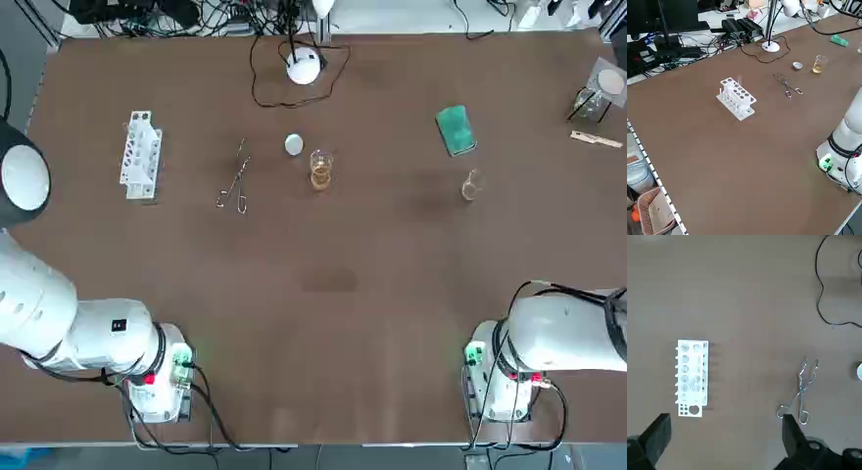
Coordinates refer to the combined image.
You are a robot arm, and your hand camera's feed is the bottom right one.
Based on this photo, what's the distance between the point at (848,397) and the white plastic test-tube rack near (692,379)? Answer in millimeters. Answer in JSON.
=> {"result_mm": 527}
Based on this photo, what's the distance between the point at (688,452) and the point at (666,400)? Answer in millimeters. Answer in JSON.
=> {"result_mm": 207}
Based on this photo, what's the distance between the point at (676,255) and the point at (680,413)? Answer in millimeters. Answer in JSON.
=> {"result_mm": 494}
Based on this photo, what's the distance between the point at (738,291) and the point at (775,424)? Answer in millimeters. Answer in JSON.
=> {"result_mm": 467}
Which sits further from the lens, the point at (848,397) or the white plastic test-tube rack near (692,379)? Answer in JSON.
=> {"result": "point at (848,397)"}
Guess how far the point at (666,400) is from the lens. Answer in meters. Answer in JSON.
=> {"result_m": 0.642}
